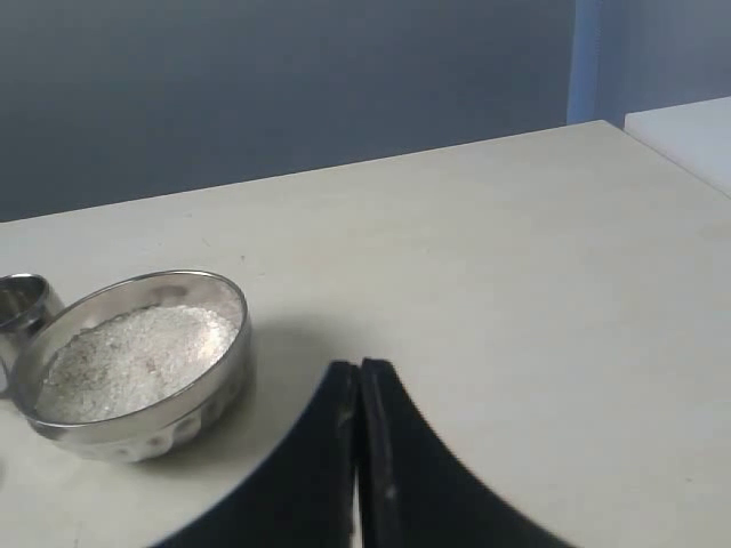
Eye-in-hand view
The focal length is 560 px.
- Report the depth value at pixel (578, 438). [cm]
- 32.1 cm.
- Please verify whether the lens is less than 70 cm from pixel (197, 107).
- No.
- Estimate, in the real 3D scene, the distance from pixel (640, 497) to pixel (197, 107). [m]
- 0.785 m.
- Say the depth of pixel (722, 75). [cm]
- 84.1 cm.
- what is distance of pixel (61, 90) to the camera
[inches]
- 32.6 in.
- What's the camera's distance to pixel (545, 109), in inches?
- 38.5 in.
